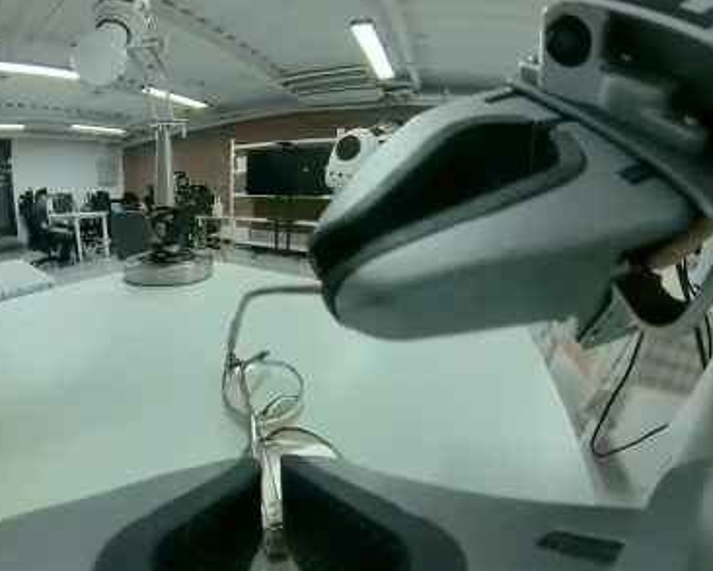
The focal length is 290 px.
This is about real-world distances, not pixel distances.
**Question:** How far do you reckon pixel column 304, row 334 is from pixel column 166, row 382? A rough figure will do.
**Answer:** around 14 cm

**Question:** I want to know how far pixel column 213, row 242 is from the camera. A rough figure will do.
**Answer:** around 362 cm

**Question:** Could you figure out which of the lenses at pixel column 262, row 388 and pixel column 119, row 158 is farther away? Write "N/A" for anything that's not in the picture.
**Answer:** pixel column 119, row 158

